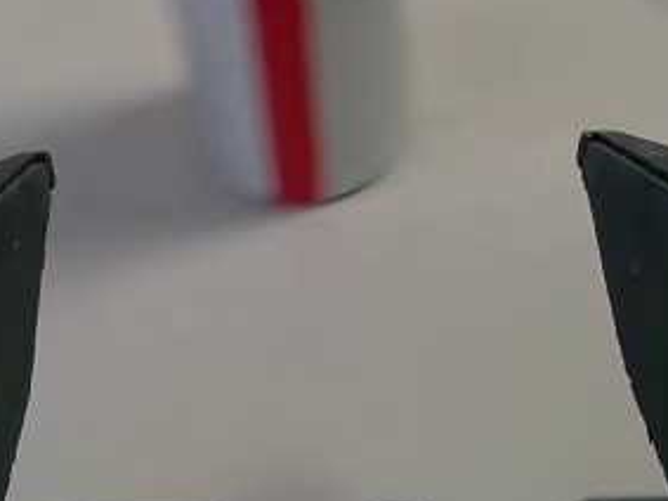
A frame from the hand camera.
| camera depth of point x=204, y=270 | 0.206 m |
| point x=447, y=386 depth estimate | 0.188 m |
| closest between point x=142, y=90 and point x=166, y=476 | point x=166, y=476 |
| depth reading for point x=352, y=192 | 0.220 m |
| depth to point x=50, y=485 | 0.175 m |
